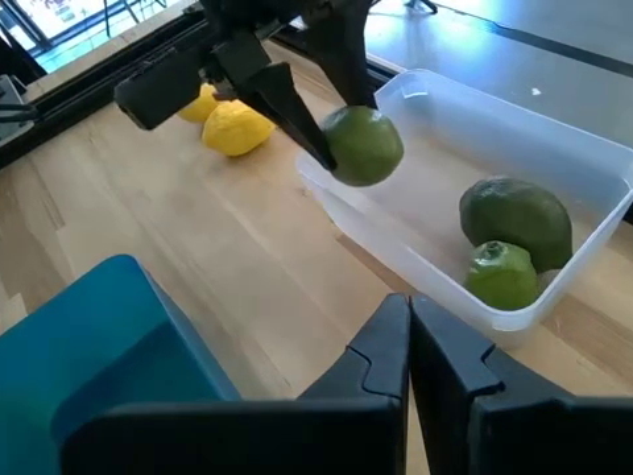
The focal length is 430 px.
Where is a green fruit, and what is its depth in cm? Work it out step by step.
Position in the image: (513, 213)
Edge pixels: (461, 196), (572, 243)
Apparent size = sqrt((572 - 461)**2 + (243 - 196)**2) = 121 px
Physical size ~ 7.1 cm
Distance = focal length * physical size / apparent size = 430 * 7.1 / 121 = 25.2 cm
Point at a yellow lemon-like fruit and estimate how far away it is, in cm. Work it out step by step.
Position in the image: (238, 127)
Edge pixels: (210, 115), (258, 145)
Apparent size = sqrt((258 - 210)**2 + (145 - 115)**2) = 57 px
Physical size ~ 5.0 cm
Distance = focal length * physical size / apparent size = 430 * 5.0 / 57 = 37.7 cm
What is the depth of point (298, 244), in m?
0.333
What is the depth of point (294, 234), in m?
0.340
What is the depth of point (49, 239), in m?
0.402
